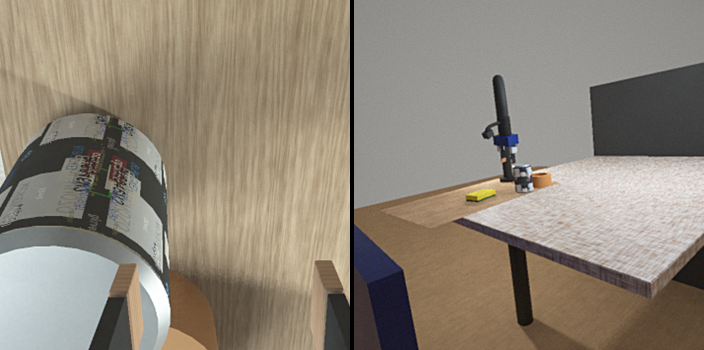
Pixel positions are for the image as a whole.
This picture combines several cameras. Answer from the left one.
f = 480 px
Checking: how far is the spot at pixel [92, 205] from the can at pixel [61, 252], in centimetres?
2.1
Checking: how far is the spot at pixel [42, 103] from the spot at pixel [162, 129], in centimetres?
5.8
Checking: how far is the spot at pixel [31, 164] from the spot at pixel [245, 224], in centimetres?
13.0
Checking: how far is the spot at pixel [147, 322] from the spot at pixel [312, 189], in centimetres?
14.3
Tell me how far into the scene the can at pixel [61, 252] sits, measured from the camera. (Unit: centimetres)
14.7
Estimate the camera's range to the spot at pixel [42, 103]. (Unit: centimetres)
24.0
